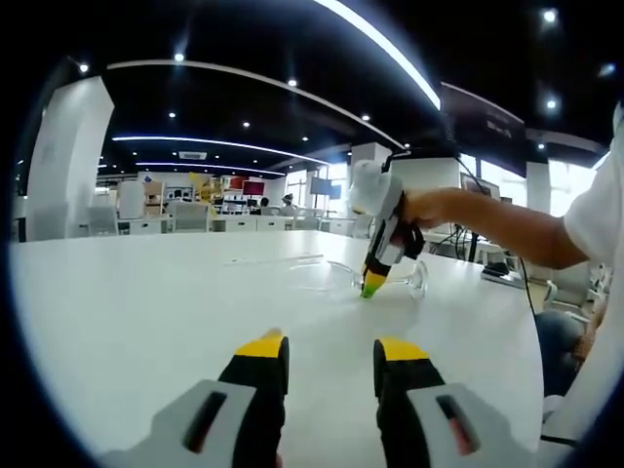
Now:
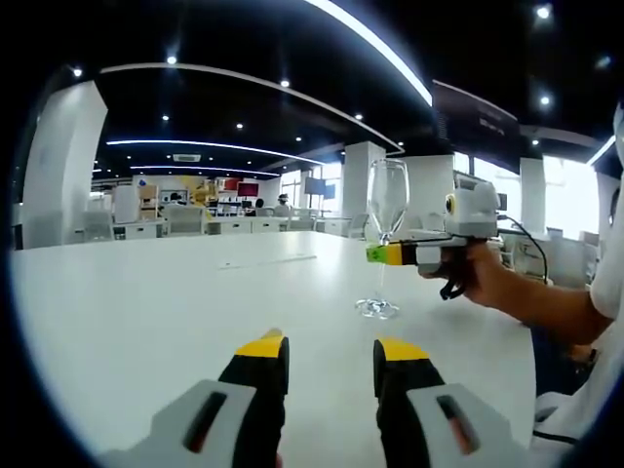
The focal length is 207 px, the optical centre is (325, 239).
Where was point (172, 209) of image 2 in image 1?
[177, 205]
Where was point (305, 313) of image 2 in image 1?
[309, 312]
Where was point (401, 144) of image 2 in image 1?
[407, 146]
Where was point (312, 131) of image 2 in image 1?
[319, 131]
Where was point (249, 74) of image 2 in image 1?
[256, 73]
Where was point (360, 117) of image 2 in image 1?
[367, 118]
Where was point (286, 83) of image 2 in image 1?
[293, 82]
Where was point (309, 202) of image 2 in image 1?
[314, 202]
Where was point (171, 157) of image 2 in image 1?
[177, 154]
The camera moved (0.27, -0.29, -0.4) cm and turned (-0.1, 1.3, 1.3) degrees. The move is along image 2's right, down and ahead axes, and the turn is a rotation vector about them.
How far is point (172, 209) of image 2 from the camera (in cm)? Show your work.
Same point in image 1: (177, 205)
Lens distortion: too large to triangulate
Depth ~ 160.8 cm
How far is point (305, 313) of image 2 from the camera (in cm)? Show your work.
Same point in image 1: (309, 312)
Lens distortion: small
Corrected for the turn = (309, 312) rotated by (0.1, -1.3, -1.3) degrees = (306, 312)
Disparity in x = 306 - 305 = 1 px, too small to triangulate
Depth ~ 28.1 cm
